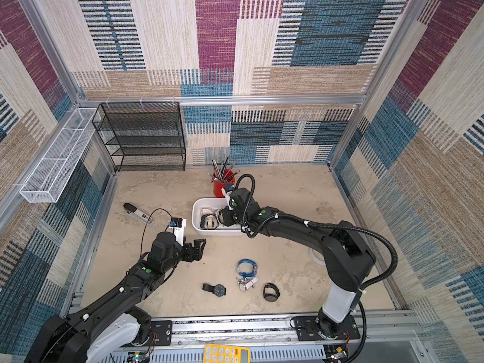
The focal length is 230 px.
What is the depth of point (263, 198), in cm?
109.8
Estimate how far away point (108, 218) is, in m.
1.04
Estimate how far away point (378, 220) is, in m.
0.94
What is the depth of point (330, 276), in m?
0.52
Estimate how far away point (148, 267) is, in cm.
65.6
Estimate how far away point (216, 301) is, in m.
0.82
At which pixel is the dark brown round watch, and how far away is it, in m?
(270, 297), 0.797 m
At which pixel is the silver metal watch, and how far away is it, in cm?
(244, 284), 81.6 cm
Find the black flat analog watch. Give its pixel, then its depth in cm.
(219, 290), 82.9 cm
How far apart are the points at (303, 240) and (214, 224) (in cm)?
48.5
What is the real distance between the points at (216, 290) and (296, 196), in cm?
58.8
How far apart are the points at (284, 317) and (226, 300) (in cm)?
20.9
